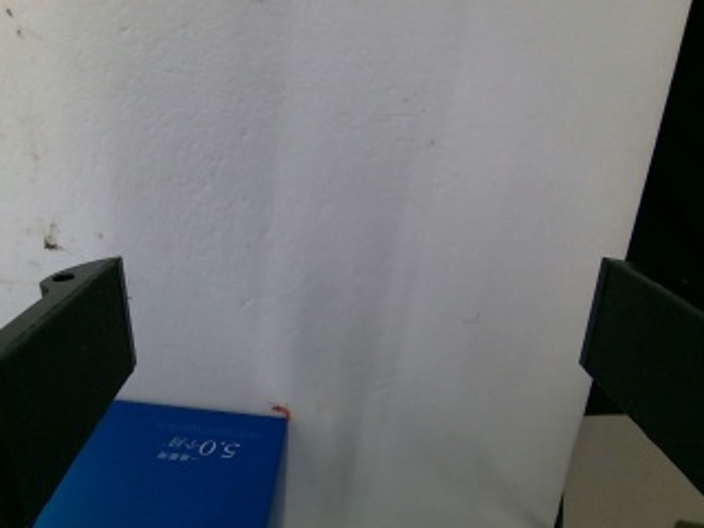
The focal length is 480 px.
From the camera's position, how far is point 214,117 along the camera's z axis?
0.20 metres

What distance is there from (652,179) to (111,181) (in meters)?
0.31

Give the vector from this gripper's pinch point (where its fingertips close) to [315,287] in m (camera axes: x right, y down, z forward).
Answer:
(-0.018, 0.003, 0.104)

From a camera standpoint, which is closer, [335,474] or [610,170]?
[610,170]

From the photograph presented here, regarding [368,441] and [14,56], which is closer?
[14,56]

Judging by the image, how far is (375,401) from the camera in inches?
9.30

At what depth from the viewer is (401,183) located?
0.672ft

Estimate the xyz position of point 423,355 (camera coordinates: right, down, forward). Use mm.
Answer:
(33, 43, 229)

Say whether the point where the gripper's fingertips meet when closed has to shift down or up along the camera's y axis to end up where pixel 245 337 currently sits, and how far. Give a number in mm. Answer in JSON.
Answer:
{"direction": "down", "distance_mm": 28}

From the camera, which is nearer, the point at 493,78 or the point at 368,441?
the point at 493,78

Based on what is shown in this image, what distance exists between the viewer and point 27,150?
198 millimetres

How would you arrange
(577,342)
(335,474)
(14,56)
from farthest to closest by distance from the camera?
(335,474) > (577,342) > (14,56)

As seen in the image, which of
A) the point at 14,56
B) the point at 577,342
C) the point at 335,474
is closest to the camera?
the point at 14,56

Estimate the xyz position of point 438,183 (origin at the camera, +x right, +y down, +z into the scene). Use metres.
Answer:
(0.036, -0.034, 0.205)

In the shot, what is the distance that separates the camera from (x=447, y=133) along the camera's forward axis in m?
0.20

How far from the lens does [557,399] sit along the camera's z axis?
236mm

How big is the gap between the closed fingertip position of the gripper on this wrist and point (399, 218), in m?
0.10

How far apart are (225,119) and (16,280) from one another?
129mm

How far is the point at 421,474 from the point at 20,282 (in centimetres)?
22.1

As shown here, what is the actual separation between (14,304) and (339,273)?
6.29 inches

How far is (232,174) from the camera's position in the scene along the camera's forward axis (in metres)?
0.20

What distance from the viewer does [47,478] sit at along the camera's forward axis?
6.7cm

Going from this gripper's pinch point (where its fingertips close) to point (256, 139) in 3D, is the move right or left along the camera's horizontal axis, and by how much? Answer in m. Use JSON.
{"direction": "left", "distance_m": 0.041}

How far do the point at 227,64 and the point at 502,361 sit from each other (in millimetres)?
180

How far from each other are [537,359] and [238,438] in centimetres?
14.4

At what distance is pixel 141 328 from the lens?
224 millimetres

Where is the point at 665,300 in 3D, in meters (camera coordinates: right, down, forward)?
(0.050, 0.006, 0.081)
